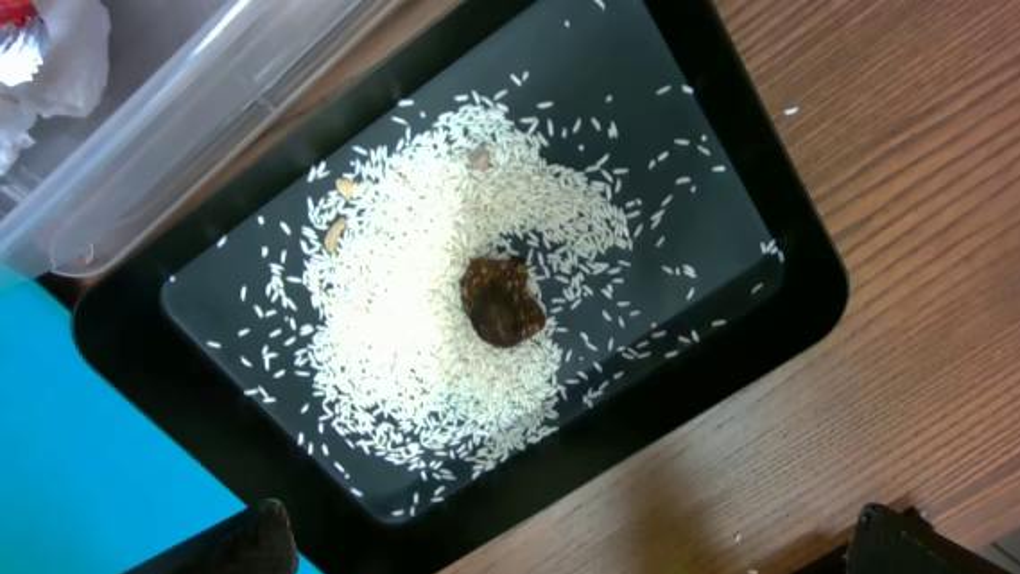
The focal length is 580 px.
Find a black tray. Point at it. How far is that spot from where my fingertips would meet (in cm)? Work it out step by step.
Where the fingertips would meet: at (567, 534), depth ≈ 9.5 cm
Black tray: at (377, 553), depth ≈ 29.9 cm
Forward = object depth - fingertip depth = 29.9 - 9.5 = 20.4 cm
Right of the fingertips ≈ -9.9 cm
Down from the fingertips ≈ 8.5 cm
Distance = sqrt(forward^2 + right^2 + down^2) = sqrt(20.4^2 + (-9.9)^2 + 8.5^2) = 24.2 cm
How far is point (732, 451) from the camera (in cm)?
31.9
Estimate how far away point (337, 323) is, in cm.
27.0
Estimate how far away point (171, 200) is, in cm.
24.3
